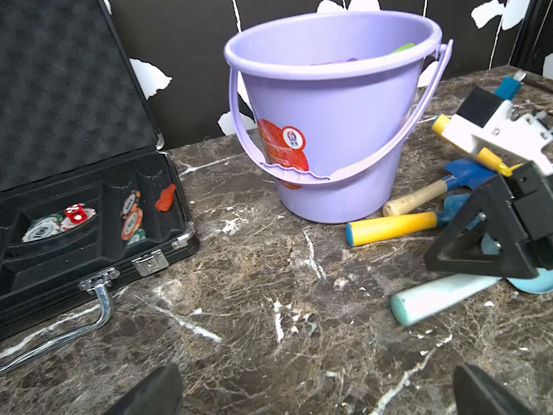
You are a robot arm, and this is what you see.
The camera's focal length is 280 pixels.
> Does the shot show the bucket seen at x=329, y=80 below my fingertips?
no
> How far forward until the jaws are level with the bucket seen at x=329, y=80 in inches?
about 7in
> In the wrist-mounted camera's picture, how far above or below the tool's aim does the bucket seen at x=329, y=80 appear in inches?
up by 3in
